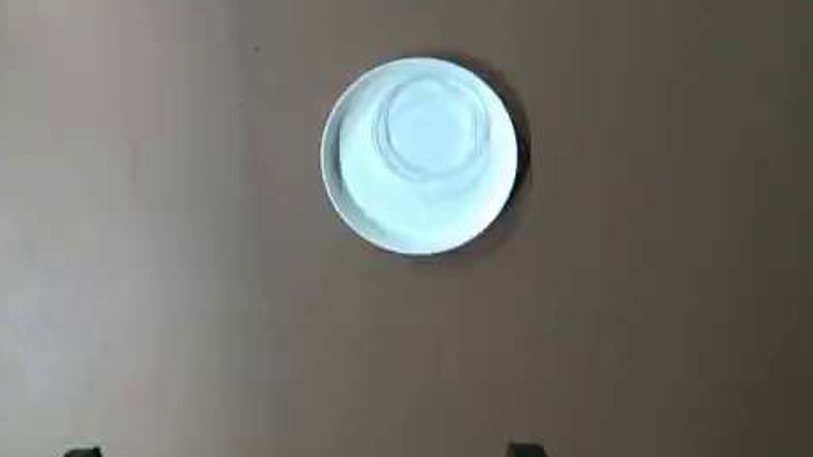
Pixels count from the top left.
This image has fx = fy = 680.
width of the white round disc at (419, 153) in scene ... 18.5 cm
the white round disc at (419, 153) camera distance ... 65.7 cm
